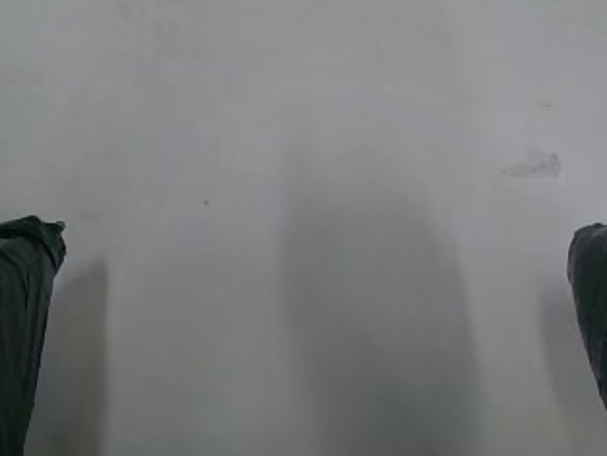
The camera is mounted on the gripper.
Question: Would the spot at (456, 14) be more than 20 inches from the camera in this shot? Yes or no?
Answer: No.

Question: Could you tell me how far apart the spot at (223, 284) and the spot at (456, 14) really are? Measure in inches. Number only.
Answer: 4.1

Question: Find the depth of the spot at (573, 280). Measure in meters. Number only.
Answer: 0.101

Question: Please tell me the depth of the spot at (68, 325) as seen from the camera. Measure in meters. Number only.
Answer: 0.111

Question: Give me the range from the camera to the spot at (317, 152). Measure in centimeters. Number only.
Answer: 14.6

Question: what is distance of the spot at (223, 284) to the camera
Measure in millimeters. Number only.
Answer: 122

